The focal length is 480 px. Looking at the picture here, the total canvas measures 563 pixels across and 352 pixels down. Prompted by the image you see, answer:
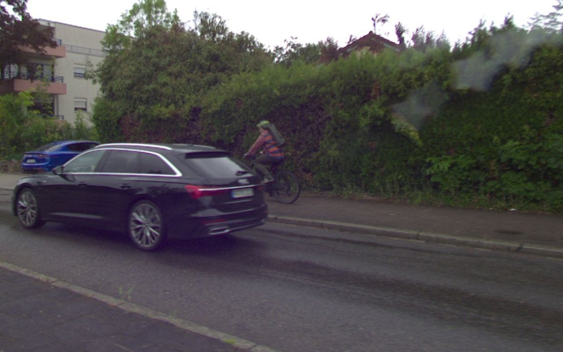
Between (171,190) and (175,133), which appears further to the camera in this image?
(175,133)

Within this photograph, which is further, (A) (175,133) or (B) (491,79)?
(A) (175,133)

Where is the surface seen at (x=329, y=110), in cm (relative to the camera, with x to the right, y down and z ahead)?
(107, -146, 1113)

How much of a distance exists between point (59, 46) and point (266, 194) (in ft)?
112

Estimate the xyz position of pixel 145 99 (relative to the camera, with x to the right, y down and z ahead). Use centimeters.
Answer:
(-411, -223, 1393)

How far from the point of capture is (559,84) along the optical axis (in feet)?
29.4

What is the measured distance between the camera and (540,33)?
8.96 m

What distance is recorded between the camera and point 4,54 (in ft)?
90.5

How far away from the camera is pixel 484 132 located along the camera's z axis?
970 centimetres

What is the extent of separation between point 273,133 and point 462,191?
3876 mm

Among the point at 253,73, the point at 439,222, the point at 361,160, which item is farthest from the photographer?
the point at 253,73

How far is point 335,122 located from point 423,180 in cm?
218

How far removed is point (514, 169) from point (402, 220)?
2559 mm

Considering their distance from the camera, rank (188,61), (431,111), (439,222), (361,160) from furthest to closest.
(188,61), (361,160), (431,111), (439,222)

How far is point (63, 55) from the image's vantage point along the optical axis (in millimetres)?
34040

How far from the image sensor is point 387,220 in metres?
8.57

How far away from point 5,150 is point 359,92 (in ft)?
57.4

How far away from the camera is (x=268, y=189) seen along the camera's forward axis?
5855 millimetres

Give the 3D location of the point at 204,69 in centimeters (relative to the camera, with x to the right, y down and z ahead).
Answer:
(-237, -317, 1431)

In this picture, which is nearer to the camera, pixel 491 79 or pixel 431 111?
pixel 491 79

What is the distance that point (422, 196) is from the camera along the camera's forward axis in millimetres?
10421

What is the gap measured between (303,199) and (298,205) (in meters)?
0.21

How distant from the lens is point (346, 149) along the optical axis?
11.2 m
